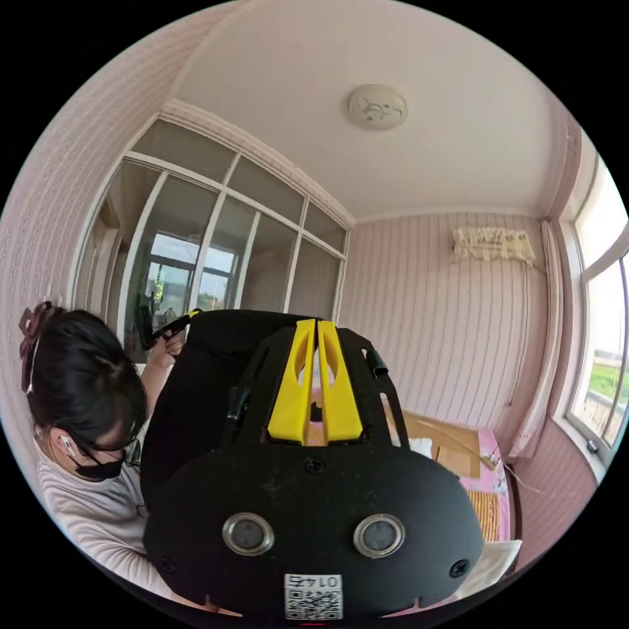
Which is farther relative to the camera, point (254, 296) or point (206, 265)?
point (254, 296)

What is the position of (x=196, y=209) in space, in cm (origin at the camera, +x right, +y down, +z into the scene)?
(-104.8, -98.5, 125.9)

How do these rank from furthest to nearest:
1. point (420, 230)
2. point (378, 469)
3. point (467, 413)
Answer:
point (420, 230) → point (467, 413) → point (378, 469)

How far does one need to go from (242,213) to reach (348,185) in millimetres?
1321

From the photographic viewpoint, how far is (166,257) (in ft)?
4.022

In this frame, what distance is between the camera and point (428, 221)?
195.7 centimetres

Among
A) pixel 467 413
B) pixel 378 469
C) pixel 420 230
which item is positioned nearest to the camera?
pixel 378 469

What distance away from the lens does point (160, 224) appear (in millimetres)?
1098

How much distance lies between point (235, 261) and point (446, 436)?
2.704 meters

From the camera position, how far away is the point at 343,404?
66mm

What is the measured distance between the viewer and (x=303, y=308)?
7.944 feet

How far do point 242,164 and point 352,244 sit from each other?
1.924 m

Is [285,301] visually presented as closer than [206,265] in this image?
No

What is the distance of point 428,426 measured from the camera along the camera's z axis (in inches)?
57.87

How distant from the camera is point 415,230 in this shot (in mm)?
2083

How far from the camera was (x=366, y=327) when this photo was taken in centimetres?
240.6

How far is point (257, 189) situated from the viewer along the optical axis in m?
1.565

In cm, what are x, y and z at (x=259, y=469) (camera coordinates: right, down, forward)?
(-1.6, 4.4, 4.2)

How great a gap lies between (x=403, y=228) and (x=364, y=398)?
2.778 meters

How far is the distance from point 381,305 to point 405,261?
0.683 m

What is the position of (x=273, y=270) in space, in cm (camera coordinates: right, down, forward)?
(-46.9, -57.2, 203.9)

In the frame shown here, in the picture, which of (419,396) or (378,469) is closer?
(378,469)

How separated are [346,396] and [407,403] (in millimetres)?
2354
